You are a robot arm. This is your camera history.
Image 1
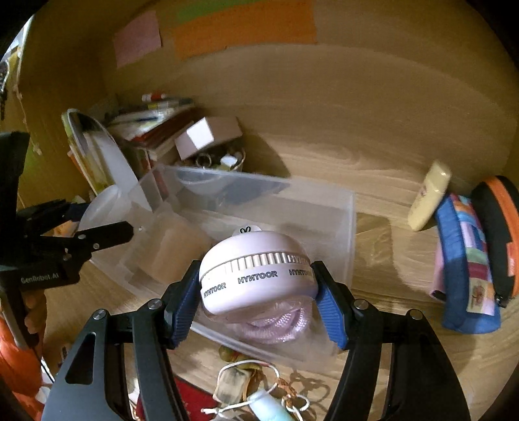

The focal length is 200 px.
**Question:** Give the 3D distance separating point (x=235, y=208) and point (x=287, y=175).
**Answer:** The distance separating point (x=235, y=208) and point (x=287, y=175) is roughly 4.2 inches.

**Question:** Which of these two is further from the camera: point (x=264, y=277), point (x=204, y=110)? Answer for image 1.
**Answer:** Between point (x=264, y=277) and point (x=204, y=110), the greater distance from the camera belongs to point (x=204, y=110).

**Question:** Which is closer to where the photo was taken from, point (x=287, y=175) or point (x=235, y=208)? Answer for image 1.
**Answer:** Between point (x=287, y=175) and point (x=235, y=208), the one that comes first in depth is point (x=235, y=208).

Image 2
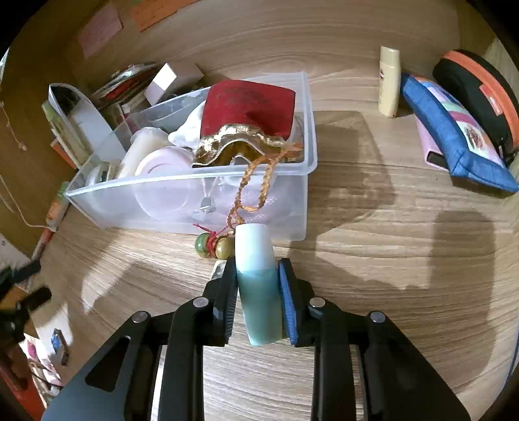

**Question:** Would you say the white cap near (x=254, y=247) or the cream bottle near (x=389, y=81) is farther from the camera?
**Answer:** Between the white cap near (x=254, y=247) and the cream bottle near (x=389, y=81), the greater distance from the camera belongs to the cream bottle.

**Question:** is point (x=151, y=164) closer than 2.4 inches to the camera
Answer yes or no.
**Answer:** No

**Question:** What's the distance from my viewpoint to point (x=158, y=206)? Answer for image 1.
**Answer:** The z-distance from the camera to point (x=158, y=206) is 10.6 inches.

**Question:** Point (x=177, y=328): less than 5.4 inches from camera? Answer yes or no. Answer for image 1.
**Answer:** Yes

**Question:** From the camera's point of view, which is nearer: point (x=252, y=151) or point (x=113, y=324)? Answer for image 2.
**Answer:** Of point (x=252, y=151) and point (x=113, y=324), the one in front from the camera's view is point (x=252, y=151).

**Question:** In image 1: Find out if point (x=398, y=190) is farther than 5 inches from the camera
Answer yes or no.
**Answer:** Yes

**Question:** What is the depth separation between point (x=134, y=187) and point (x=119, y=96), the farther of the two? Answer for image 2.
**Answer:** The depth gap between point (x=134, y=187) and the farther point (x=119, y=96) is 3.4 inches.

